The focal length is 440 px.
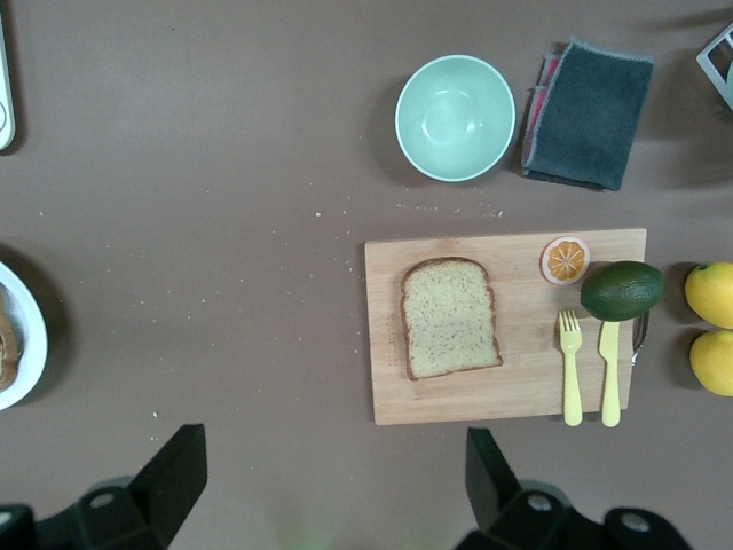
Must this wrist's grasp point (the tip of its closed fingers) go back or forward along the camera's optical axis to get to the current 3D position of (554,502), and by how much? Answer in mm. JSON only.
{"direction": "back", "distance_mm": 60}

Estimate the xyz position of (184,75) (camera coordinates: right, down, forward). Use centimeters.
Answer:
(-19.9, -21.7, 47.3)

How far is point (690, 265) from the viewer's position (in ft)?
1.754

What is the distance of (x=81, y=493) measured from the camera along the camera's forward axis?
23.81 inches

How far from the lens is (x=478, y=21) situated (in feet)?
1.526

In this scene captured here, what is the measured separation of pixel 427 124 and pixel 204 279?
1.032 ft

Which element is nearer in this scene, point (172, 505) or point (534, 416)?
point (172, 505)

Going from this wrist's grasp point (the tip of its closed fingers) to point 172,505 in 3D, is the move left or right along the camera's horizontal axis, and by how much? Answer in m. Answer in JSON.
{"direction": "left", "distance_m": 0.045}

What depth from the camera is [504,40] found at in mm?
470

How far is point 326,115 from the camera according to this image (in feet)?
1.595

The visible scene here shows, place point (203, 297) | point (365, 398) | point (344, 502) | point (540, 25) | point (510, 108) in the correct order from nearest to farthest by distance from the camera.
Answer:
point (510, 108), point (540, 25), point (203, 297), point (365, 398), point (344, 502)

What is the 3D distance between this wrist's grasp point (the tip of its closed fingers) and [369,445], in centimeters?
45.9

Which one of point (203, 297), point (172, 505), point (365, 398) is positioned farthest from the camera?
point (365, 398)

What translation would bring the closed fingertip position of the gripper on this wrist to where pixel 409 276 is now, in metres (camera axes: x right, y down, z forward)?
(0.056, -0.060, 0.344)

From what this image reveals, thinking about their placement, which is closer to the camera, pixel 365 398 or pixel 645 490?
pixel 365 398

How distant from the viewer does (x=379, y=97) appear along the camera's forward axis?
1.583 feet

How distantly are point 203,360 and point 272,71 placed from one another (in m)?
0.352

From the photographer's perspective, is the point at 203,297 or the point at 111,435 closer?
the point at 203,297

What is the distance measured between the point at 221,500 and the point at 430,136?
55.2cm

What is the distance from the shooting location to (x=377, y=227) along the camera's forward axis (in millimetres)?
518

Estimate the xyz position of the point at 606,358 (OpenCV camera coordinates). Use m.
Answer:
(0.294, 0.101, 0.546)

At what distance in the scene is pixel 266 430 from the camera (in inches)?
22.98

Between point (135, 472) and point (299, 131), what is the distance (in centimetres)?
50.3

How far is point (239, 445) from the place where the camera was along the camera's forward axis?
58.9 cm

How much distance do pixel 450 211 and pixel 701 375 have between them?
37.0 centimetres

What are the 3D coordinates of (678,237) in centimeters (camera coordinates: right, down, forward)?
(37.0, -4.7, 52.6)

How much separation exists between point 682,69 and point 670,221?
16.7 cm
